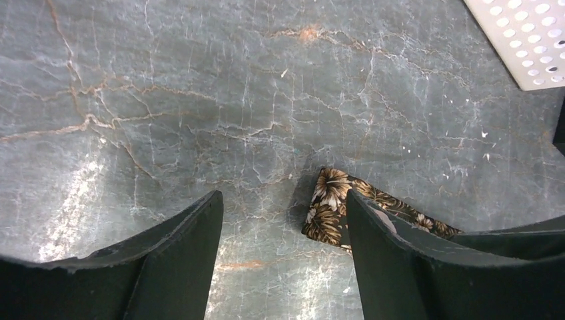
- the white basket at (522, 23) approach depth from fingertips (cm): 19.1
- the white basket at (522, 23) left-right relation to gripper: right
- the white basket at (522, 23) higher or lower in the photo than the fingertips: higher
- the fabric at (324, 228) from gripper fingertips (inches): 1.9
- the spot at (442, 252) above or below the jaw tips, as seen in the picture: below
